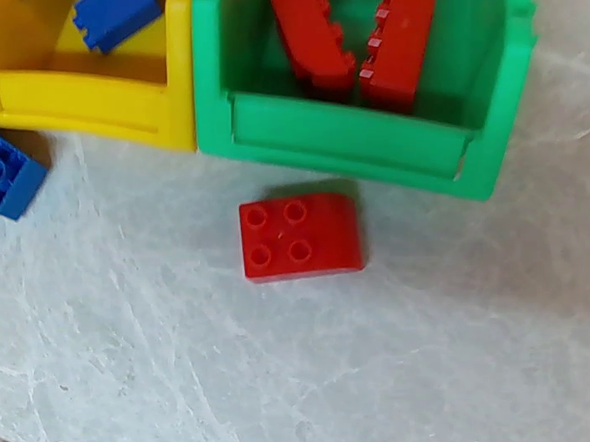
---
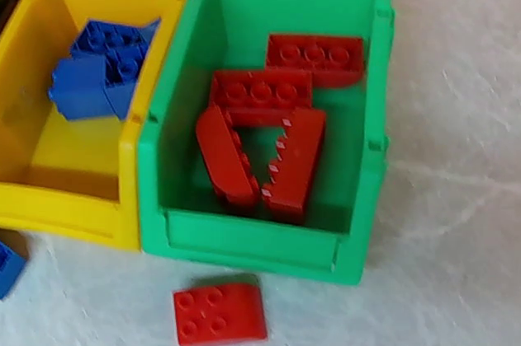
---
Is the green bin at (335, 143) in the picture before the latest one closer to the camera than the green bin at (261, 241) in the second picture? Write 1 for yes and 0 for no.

1

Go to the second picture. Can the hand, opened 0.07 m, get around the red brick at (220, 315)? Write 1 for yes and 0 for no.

1

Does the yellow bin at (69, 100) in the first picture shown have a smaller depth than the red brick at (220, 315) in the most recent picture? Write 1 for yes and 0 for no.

1

